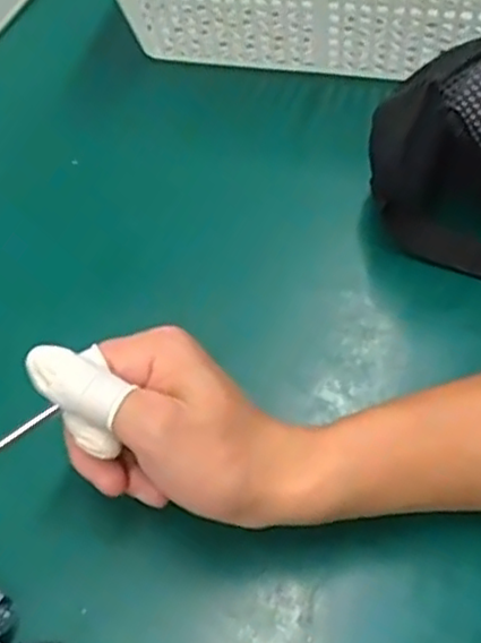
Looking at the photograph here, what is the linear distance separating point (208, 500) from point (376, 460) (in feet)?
0.22

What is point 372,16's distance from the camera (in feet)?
1.53

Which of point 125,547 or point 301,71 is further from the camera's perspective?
point 301,71

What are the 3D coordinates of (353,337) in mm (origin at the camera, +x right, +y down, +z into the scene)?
(58, 9, 388)

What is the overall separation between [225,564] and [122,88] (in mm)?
331

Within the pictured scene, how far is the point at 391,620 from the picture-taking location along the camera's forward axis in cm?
30.6

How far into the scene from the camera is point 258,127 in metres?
0.51

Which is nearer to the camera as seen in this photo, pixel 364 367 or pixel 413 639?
pixel 413 639

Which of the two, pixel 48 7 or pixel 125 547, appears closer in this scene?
pixel 125 547

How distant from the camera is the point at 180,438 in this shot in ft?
0.90

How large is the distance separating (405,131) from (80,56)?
234 millimetres

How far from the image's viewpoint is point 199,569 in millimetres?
321

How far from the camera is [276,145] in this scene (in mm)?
496

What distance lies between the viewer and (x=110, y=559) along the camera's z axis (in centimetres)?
32.5

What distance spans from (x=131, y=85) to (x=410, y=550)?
35.7 centimetres

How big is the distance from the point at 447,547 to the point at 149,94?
1.156ft

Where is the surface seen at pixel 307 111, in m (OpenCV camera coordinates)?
(0.044, -0.139, 0.506)

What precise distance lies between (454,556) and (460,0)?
0.30 meters

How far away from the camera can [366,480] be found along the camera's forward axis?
0.969ft

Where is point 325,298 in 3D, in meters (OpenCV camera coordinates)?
(0.046, -0.012, 0.411)

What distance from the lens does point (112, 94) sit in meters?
0.51

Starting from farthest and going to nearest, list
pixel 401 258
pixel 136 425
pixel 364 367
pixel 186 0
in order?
pixel 186 0 → pixel 401 258 → pixel 364 367 → pixel 136 425

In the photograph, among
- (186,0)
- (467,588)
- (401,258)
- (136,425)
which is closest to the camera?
(136,425)
